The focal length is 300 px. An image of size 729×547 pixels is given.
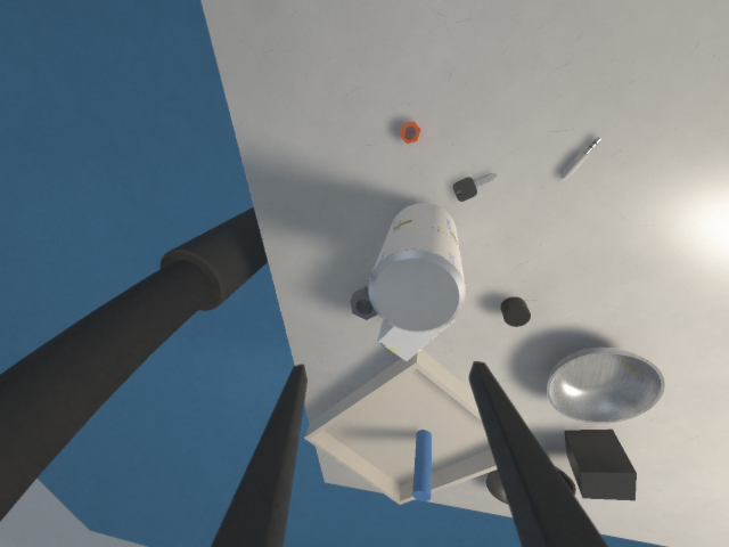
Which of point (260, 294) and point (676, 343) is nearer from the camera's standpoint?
point (676, 343)

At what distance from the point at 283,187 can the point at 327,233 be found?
66 millimetres

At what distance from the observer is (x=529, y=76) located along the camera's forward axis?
9.19 inches

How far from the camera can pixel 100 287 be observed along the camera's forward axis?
173.6cm

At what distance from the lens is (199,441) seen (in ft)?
7.659

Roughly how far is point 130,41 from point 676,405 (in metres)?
1.706

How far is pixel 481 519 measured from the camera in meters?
2.025

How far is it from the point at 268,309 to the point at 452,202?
140.3 cm

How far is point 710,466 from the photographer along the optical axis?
37.2cm

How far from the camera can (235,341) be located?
1.709 metres

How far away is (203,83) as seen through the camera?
1.095 meters

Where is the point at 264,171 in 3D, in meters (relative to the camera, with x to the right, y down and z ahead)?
(-0.104, -0.106, 0.314)

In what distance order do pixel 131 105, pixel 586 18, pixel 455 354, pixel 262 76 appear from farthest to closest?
pixel 131 105
pixel 455 354
pixel 262 76
pixel 586 18

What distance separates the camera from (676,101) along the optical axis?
22.3 centimetres

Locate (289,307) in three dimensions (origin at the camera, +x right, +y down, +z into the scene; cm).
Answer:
(-9.7, 4.4, 39.4)

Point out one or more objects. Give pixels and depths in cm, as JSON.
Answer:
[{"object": "nut", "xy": [417, 132], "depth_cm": 26.0}, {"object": "bowl", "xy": [604, 385], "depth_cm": 34.5}, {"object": "cylinder", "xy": [515, 311], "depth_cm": 30.6}, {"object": "plug", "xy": [579, 160], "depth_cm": 24.6}, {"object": "key", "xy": [471, 186], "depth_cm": 27.6}, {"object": "can", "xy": [419, 270], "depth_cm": 19.5}]

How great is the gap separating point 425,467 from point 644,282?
329 mm

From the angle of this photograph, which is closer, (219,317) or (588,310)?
(588,310)
